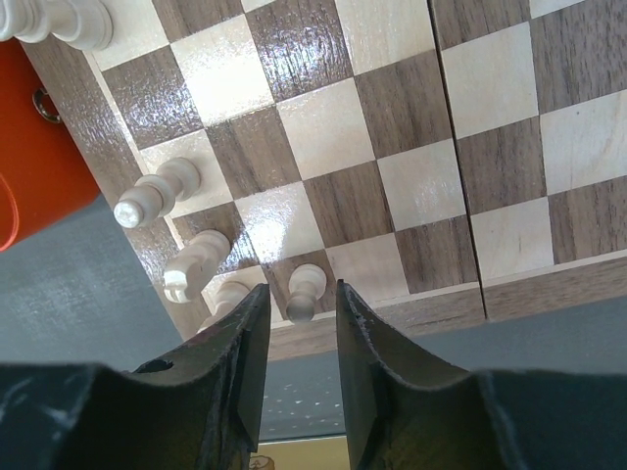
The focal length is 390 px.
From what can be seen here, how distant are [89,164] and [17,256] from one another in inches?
3.90

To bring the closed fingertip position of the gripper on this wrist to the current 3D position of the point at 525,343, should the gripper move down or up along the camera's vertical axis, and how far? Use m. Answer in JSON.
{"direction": "down", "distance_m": 0.035}

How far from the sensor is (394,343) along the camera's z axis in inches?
3.50

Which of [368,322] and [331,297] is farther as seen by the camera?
[331,297]

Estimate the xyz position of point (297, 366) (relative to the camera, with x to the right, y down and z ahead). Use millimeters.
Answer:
(-9, 75, 224)

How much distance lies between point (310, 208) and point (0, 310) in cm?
21.0

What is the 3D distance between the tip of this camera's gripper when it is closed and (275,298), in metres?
0.030

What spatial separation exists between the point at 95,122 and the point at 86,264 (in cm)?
9.3

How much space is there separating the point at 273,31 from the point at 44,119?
0.339 feet

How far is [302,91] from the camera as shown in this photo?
0.137m

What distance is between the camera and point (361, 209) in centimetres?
15.3

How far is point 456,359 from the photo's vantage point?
0.690ft

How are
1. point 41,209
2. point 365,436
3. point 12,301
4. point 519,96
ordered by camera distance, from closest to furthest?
point 365,436 < point 519,96 < point 41,209 < point 12,301

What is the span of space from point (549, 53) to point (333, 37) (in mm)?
71

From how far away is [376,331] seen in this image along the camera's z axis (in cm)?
9.6

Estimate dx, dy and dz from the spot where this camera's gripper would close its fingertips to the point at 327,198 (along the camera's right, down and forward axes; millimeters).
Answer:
(9, -36, 4)

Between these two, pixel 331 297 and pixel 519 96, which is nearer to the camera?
pixel 519 96

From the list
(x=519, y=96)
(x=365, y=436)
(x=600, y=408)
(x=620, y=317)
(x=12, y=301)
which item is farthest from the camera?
(x=12, y=301)

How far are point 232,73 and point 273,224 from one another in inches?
2.34

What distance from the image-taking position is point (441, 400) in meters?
0.043

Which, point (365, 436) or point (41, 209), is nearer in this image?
point (365, 436)

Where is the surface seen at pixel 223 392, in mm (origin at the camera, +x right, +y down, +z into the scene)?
(-15, 26, 65)

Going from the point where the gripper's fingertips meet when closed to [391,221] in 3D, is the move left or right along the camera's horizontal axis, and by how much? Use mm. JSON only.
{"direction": "right", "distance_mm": 35}

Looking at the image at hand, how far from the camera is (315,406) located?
0.774 feet

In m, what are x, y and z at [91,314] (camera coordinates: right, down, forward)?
(-0.131, 0.045, 0.224)

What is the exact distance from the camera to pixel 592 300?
6.27 inches

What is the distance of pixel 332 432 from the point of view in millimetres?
243
